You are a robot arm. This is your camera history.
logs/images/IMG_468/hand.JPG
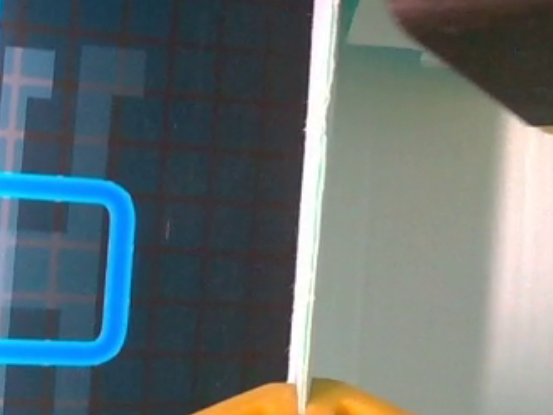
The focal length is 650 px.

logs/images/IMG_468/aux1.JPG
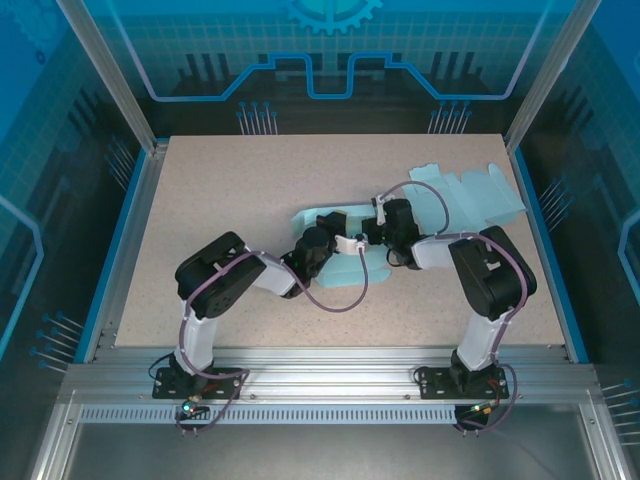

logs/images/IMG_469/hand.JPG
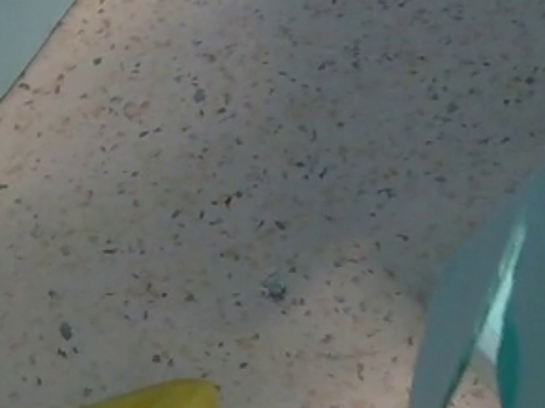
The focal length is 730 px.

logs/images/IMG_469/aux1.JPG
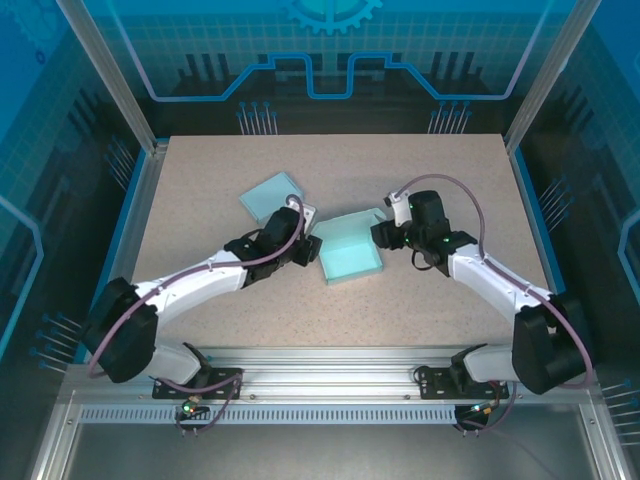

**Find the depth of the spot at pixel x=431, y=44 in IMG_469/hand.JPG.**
roughly 24.8cm

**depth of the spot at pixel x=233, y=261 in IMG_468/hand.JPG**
roughly 48.5cm

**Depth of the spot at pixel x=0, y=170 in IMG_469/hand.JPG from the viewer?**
roughly 25.8cm

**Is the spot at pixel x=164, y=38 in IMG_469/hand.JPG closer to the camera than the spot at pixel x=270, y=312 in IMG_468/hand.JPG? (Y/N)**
Y

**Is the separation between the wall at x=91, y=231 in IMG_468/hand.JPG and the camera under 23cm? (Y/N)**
N

